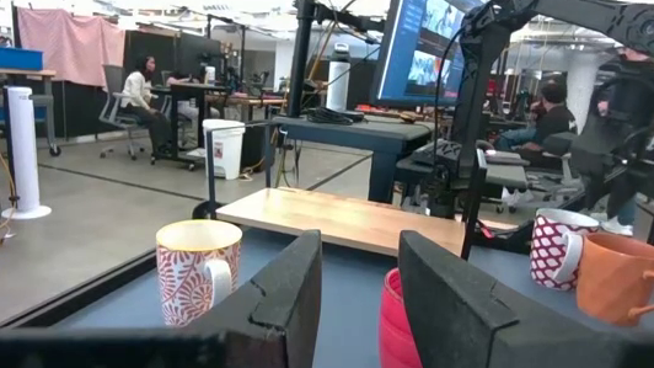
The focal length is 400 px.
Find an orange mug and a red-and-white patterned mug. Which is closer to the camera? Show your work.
Orange mug: pixel (621, 264), depth ≈ 48.8 cm
Red-and-white patterned mug: pixel (552, 272), depth ≈ 57.9 cm
Compare the depths: 48.8 < 57.9
Closer to the camera: orange mug
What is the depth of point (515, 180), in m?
1.020
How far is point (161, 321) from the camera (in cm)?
43.1
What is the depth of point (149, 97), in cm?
426.3
